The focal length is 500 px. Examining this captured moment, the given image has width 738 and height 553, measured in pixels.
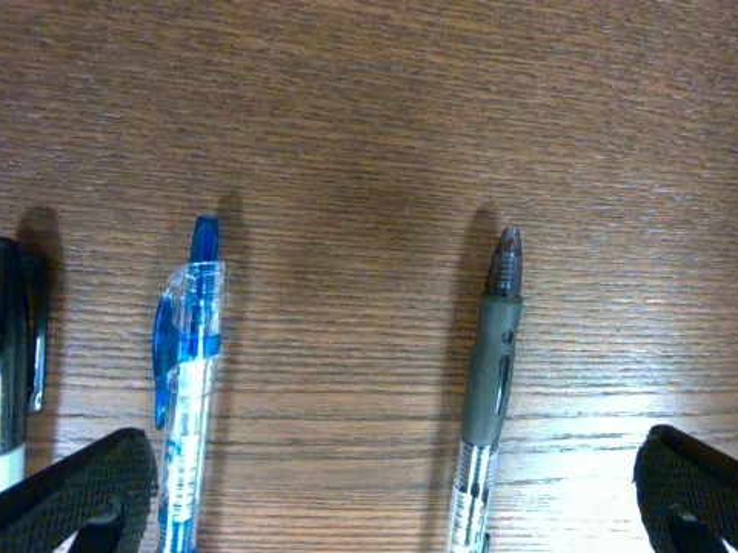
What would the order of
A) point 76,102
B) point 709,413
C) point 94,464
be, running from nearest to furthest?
1. point 94,464
2. point 76,102
3. point 709,413

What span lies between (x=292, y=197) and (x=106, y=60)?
0.170ft

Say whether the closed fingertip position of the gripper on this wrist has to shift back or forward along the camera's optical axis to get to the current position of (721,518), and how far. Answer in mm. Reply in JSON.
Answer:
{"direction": "back", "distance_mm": 27}

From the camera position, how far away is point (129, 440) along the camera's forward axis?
0.091 meters

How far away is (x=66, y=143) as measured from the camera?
0.122 m

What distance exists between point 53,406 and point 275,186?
0.264 feet

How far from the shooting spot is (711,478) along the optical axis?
0.070 meters

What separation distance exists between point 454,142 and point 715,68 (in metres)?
0.072

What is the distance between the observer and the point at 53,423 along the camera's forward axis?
0.436 feet

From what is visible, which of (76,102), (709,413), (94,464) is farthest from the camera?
(709,413)

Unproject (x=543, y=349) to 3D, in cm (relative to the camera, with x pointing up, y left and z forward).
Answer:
(-2.0, -4.8, 13.5)

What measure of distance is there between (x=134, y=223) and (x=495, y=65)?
0.318 ft

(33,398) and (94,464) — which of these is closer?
(94,464)

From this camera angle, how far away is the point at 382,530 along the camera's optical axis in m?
0.142

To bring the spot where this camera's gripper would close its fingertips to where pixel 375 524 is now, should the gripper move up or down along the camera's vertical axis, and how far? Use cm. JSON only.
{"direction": "down", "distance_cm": 3.7}

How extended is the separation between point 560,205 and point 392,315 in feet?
0.174

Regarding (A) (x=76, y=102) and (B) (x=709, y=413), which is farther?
(B) (x=709, y=413)

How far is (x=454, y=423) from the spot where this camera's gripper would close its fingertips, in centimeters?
4.7

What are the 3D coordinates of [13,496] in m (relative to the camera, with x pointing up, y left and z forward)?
(-0.030, 0.048, 0.070)

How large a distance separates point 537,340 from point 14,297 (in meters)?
0.128

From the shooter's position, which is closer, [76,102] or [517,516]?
[76,102]

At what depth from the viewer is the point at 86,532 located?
85mm

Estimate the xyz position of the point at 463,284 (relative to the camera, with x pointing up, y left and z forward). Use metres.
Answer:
(-0.002, -0.025, 0.131)

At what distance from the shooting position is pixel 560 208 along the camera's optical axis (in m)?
0.128

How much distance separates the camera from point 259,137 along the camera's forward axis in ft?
0.403

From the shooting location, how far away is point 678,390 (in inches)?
5.47

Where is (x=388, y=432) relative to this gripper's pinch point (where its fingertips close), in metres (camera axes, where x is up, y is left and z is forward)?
(-0.009, 0.000, 0.042)
